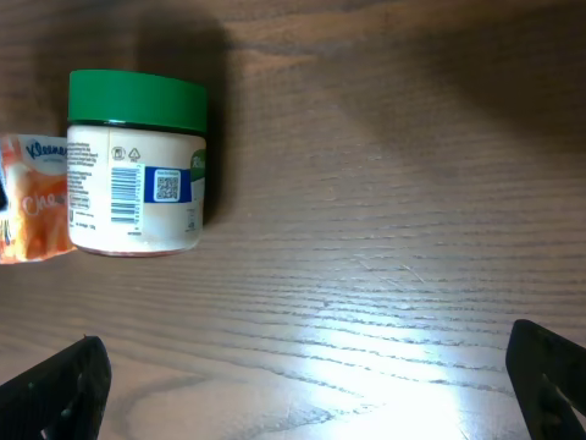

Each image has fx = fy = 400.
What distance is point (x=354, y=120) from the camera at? 0.198m from the camera.
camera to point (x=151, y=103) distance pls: About 0.178m.
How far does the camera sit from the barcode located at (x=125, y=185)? Looks like 0.178m.
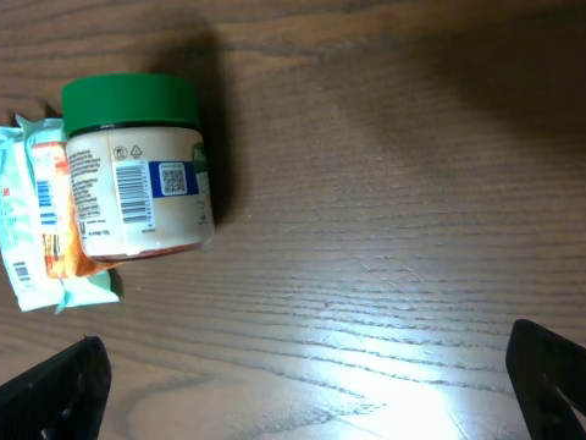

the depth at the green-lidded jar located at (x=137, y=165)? Around 0.180m.
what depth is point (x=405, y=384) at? It's about 0.204m away.
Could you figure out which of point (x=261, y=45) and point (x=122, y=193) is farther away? Probably point (x=261, y=45).
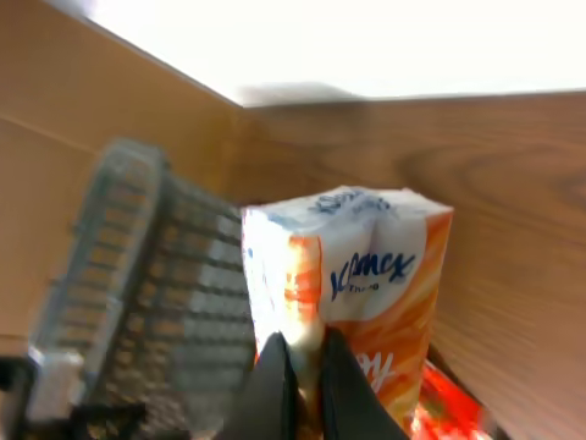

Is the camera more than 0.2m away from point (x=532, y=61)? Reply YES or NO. YES.
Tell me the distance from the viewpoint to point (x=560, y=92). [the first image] Depth: 0.165m.
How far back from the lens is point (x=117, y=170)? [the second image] Estimated at 0.179m.
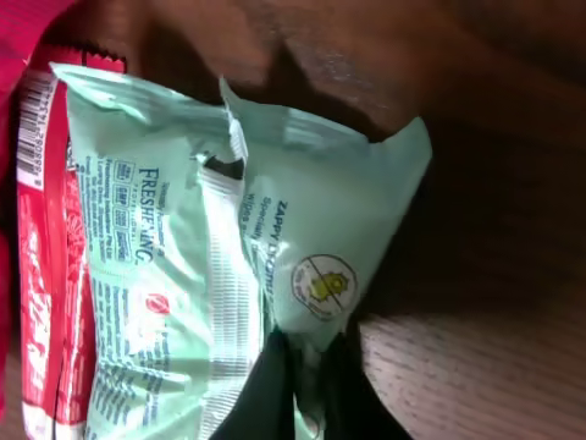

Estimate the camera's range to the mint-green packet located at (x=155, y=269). Somewhere near 0.102m.
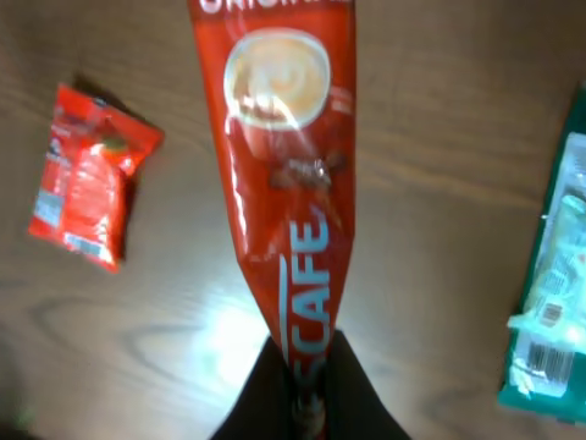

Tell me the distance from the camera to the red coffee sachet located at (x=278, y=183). 0.071m.
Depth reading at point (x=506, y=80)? Somewhere near 0.357m.
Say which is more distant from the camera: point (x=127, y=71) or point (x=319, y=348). Point (x=127, y=71).
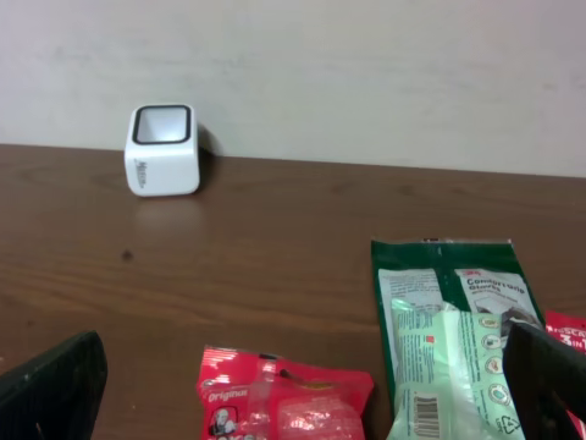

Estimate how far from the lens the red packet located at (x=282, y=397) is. That's 0.227m.
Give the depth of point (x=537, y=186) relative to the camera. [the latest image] Depth: 0.559m.
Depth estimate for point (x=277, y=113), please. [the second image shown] Around 0.213m.
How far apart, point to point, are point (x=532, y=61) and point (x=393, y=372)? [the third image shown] Estimated: 0.403m.
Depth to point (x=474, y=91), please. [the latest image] It's 0.531m away.
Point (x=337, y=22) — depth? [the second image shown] It's 0.196m away.
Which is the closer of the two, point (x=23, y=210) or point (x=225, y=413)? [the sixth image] Point (x=225, y=413) is closer to the camera.
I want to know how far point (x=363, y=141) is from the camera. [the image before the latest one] Roughly 0.382m from the viewpoint.
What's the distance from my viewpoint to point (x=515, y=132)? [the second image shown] Maybe 0.172m.
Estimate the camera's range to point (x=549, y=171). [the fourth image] 0.081m, roughly.
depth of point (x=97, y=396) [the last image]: About 0.090m from the camera.
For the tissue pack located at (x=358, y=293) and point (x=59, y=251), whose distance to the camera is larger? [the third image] I'd go with point (x=59, y=251).
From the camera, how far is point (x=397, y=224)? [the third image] About 0.102m.
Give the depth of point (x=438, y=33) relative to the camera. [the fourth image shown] I'd say 0.080m.
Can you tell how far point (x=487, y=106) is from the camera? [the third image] 0.482m.
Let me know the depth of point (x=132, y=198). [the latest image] 0.507m or so.
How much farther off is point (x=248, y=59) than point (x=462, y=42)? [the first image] 0.039m.
